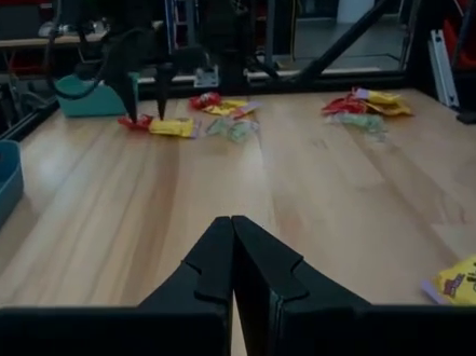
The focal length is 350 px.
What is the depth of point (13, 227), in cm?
36.8
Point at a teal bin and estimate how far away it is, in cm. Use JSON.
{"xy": [100, 105], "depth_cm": 65.0}
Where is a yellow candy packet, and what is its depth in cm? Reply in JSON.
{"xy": [182, 127], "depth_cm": 55.2}
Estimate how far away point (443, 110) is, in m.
0.58
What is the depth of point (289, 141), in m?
0.51
